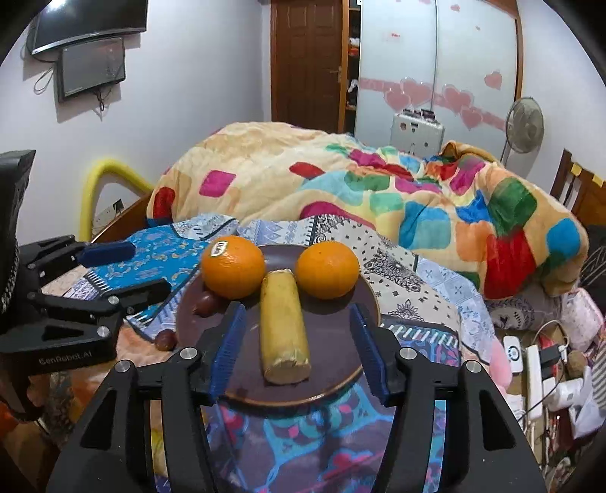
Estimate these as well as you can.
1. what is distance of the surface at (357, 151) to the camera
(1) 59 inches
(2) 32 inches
2
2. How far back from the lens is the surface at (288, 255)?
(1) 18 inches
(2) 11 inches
2
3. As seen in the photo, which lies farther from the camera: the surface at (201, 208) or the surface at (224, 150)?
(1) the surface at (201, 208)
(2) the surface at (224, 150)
2
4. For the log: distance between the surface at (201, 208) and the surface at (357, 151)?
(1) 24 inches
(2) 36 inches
1
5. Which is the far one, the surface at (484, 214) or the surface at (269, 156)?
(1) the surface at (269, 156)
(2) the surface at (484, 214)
1
